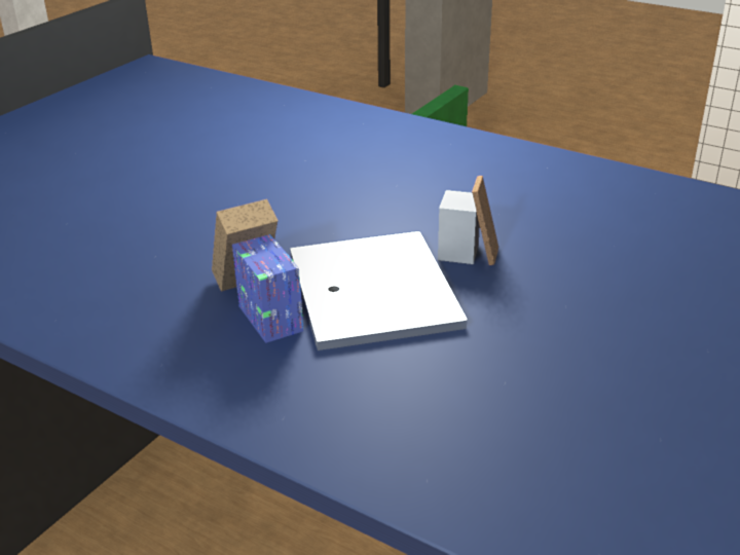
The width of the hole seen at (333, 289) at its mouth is 0.6 inches.
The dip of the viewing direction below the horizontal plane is 33 degrees.
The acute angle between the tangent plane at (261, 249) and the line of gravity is 90 degrees.
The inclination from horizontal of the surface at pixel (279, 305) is 90 degrees.
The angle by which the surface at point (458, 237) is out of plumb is 0 degrees.
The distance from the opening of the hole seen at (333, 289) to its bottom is 0.3 inches.
